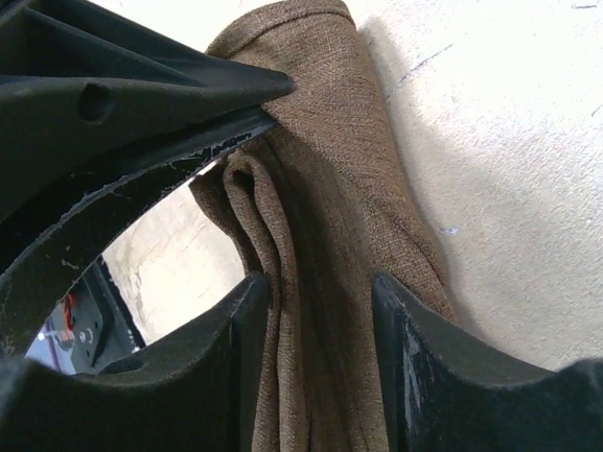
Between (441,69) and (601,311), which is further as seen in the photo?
(441,69)

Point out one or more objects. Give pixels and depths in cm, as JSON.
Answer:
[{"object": "bunched brown napkin", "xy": [332, 112], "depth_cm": 15.4}]

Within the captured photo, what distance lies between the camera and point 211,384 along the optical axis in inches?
3.26

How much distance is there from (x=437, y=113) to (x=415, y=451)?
112 mm

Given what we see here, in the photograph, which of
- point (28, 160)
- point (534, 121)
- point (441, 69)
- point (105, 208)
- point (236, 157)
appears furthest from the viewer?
point (236, 157)

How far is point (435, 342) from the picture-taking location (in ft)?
0.280

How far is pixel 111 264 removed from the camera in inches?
15.24

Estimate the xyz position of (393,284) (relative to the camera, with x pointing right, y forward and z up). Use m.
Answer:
(0.027, 0.130, -0.017)

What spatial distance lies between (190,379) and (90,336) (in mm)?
376

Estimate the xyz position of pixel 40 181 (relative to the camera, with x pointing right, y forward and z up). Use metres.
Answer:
(-0.050, 0.090, 0.009)

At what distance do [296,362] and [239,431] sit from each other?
6.8 cm

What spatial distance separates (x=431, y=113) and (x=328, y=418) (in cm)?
12.6

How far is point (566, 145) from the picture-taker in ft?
0.421

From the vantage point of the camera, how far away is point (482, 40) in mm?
144

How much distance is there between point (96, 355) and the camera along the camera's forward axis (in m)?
0.402

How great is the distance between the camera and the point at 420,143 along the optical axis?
0.537ft

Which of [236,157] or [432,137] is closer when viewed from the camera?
[432,137]

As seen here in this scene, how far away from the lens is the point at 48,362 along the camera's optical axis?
1.651 ft
